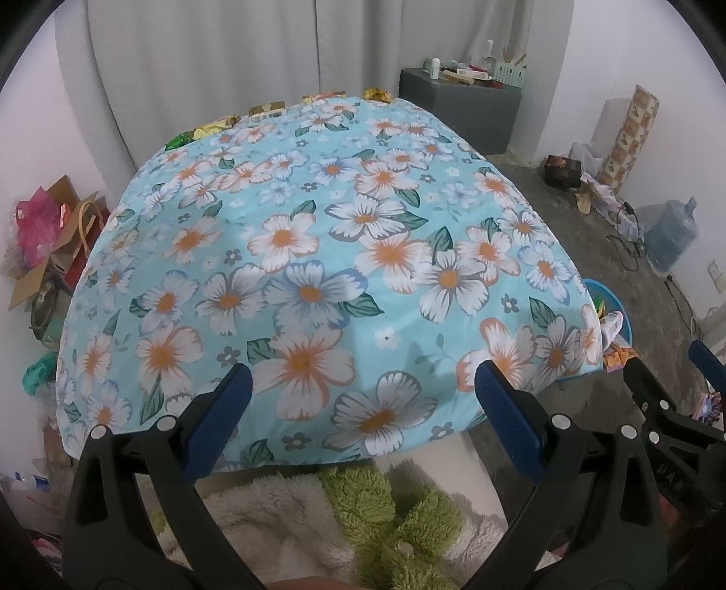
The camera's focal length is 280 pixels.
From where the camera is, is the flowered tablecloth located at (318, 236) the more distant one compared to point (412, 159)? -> No.
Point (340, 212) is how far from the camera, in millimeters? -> Approximately 260 millimeters.
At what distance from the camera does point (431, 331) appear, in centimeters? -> Maybe 18.8 centimeters.
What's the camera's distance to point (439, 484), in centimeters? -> The depth is 19.0 centimeters.
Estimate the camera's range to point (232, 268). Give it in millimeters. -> I'd say 224 millimeters.
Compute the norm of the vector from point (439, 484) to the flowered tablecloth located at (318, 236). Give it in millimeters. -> My estimate is 243 millimeters.
